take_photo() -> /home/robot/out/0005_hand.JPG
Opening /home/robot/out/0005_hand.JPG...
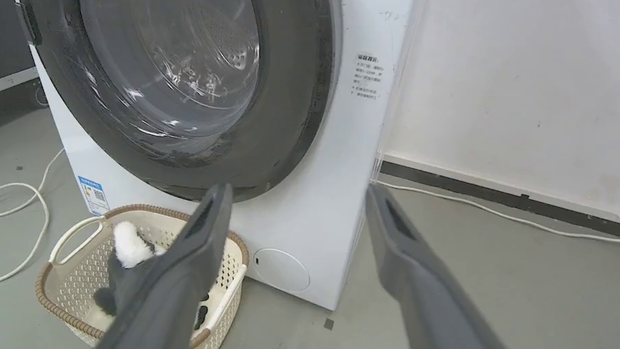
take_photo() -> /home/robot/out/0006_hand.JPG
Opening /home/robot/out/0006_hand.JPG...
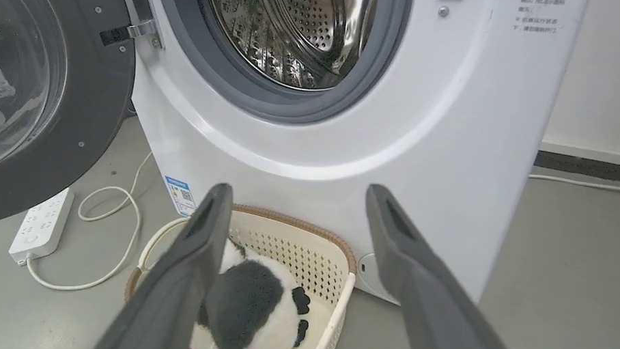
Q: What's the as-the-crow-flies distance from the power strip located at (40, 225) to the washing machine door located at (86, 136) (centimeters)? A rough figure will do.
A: 48
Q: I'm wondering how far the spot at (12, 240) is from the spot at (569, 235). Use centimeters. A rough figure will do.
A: 125
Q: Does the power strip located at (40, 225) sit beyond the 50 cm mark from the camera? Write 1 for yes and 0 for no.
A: 1
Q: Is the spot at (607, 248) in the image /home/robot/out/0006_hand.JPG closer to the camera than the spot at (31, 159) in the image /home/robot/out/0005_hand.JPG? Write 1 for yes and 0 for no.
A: 1
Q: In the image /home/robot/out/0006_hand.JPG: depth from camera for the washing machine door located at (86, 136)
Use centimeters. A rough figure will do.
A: 47
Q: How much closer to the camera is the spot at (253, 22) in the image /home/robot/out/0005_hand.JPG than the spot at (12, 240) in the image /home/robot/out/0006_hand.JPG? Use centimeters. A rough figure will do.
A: 35
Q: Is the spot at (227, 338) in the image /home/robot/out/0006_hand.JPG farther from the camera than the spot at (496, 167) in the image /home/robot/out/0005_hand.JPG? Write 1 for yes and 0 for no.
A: 0
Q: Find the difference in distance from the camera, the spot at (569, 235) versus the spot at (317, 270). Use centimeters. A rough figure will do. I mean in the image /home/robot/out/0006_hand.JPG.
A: 12
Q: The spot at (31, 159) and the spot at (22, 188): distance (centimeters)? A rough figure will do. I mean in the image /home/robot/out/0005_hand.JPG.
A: 15
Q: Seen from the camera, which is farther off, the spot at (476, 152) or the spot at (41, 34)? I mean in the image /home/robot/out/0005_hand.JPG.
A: spot at (476, 152)
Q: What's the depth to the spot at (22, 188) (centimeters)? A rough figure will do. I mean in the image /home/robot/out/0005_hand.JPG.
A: 85
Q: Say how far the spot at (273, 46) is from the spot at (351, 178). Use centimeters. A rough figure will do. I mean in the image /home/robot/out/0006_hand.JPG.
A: 37
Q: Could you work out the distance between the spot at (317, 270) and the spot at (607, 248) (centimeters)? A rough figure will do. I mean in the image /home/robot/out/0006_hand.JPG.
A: 56
